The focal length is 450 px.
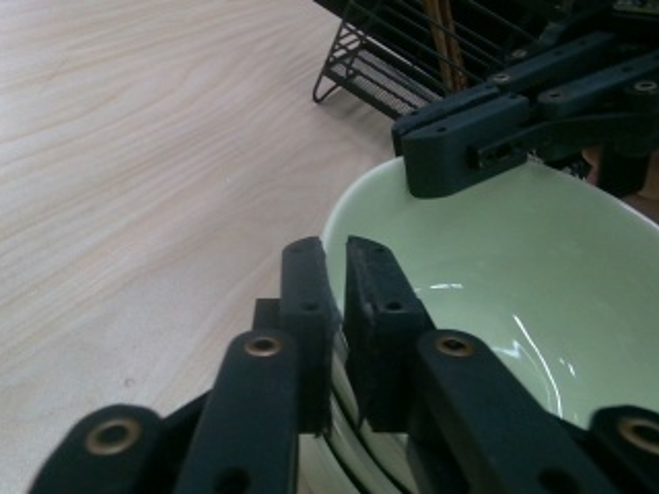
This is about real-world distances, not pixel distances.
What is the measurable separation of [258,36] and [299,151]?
0.15 m

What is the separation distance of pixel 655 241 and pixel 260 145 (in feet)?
0.70

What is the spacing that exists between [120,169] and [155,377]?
4.65 inches

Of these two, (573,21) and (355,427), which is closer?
(355,427)

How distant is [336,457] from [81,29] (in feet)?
1.07

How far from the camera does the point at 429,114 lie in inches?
6.03

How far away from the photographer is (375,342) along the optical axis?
7.8 cm

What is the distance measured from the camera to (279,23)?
41.3 cm

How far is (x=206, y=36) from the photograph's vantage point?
0.35 metres

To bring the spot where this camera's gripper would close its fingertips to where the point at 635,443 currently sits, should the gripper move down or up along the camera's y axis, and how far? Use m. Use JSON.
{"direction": "down", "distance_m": 0.016}

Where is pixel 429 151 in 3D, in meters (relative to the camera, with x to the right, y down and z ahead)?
(0.031, -0.030, 0.143)

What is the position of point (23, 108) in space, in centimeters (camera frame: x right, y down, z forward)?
(-16.8, -7.6, 23.0)

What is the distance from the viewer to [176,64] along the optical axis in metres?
0.31

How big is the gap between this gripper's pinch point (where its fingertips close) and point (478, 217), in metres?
0.09

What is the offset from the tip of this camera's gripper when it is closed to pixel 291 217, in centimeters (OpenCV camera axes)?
(-2.2, -2.5, 14.5)

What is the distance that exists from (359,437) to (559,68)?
0.14m

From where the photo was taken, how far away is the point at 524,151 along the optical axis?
14.8 centimetres

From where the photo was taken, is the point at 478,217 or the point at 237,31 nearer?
the point at 478,217

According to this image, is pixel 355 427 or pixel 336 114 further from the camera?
pixel 336 114

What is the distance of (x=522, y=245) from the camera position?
7.15 inches

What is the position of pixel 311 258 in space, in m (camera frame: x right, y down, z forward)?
(-0.004, 0.002, 0.097)

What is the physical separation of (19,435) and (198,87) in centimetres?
23.9

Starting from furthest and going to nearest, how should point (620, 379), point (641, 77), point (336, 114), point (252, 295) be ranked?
point (336, 114)
point (252, 295)
point (620, 379)
point (641, 77)

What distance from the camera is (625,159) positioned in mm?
165

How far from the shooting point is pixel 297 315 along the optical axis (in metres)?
0.08

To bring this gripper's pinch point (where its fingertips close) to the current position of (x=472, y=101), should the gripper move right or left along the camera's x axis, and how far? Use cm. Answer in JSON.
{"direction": "right", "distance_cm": 4.8}

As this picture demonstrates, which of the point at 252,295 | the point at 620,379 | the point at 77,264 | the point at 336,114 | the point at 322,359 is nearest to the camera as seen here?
the point at 322,359
